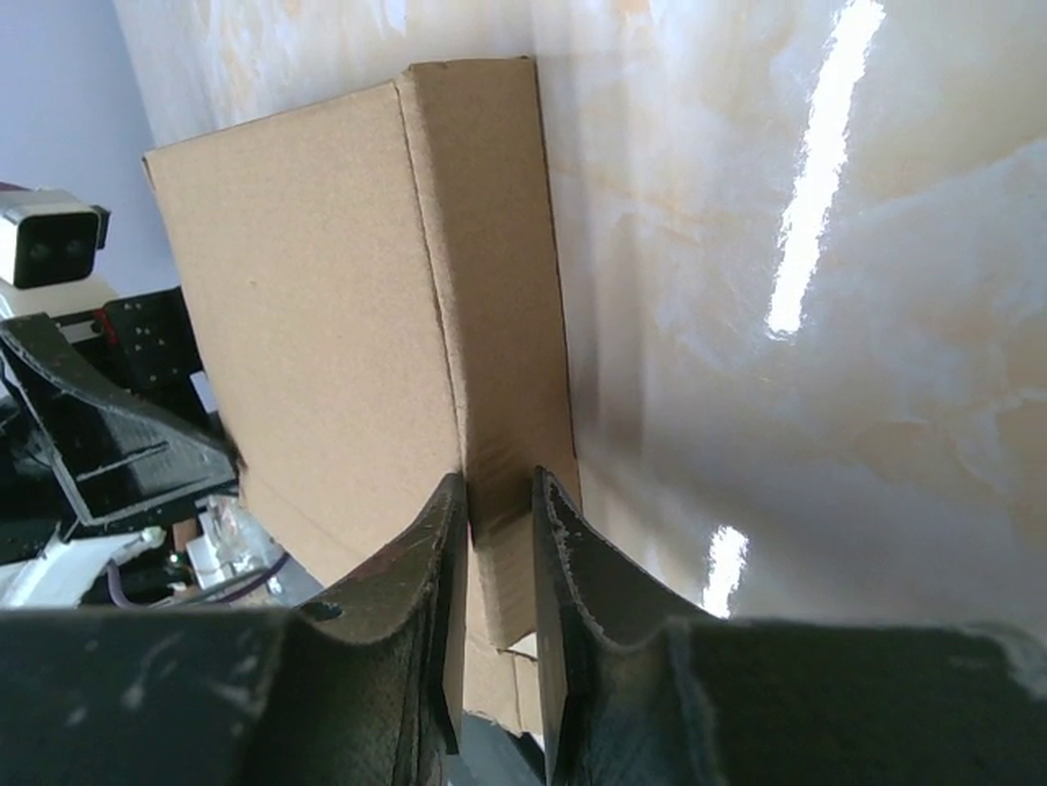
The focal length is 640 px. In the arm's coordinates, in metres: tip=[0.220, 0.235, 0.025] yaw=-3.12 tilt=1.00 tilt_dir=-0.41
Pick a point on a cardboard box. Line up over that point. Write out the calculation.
Cardboard box: pixel (362, 236)
Spot straight below the gripper: (507, 485)
Gap right in the image: about -0.037 m
Gap up in the image: about 0.052 m
Image right, in the arm's axes = (cos(yaw), sin(yaw)) = (cos(-3.12), sin(-3.12)) = (-1.000, -0.022)
Image up, in the arm's axes = (-sin(yaw), cos(yaw)) = (0.022, -1.000)
Move = gap right * image right + gap up * image up = -0.037 * (-1.000, -0.022) + 0.052 * (0.022, -1.000) = (0.038, -0.051) m
New position = tip + move = (0.220, 0.235) + (0.038, -0.051) = (0.258, 0.184) m
Distance to move = sqrt(0.038^2 + (-0.051)^2) = 0.064 m
Lined up to begin with (within 0.02 m)? 0.064 >= 0.02, so no
